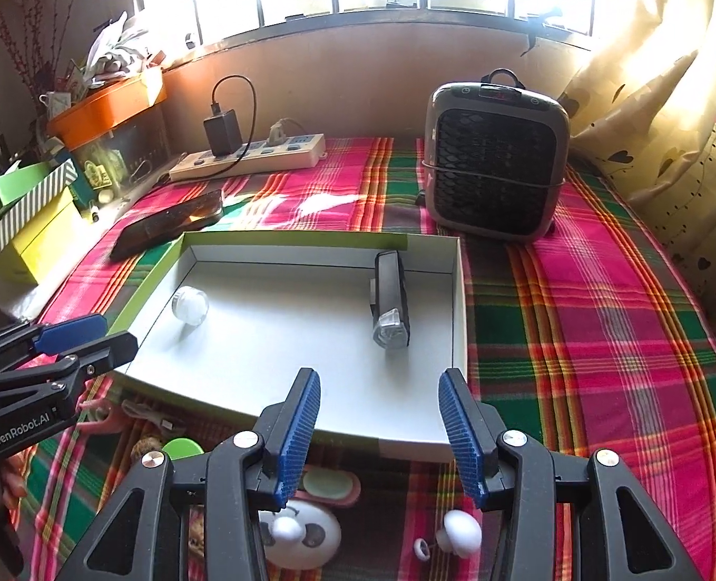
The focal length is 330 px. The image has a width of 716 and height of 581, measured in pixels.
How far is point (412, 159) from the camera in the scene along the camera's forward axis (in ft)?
1.358

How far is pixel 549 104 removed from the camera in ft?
0.588

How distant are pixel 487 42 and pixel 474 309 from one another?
1.407ft

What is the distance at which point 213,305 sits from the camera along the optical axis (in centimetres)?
24.4

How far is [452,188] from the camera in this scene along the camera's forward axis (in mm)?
247

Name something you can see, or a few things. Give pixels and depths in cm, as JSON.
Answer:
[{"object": "plaid cloth", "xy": [590, 342], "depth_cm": 18.7}]

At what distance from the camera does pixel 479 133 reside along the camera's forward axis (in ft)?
0.690

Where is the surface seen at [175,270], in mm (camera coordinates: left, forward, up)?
(164, 258, 19)

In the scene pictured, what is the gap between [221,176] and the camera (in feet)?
1.431

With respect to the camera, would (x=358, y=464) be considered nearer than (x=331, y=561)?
No

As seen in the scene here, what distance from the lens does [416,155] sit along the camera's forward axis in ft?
1.384

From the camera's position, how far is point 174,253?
25.5 cm

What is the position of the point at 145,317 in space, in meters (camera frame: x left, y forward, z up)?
(0.175, 0.225, -0.021)

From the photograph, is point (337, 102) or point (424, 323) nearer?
point (424, 323)

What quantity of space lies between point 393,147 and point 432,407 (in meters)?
0.395

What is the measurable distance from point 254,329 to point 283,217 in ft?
0.480

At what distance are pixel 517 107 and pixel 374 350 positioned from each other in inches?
7.89

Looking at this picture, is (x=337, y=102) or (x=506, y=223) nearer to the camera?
(x=506, y=223)
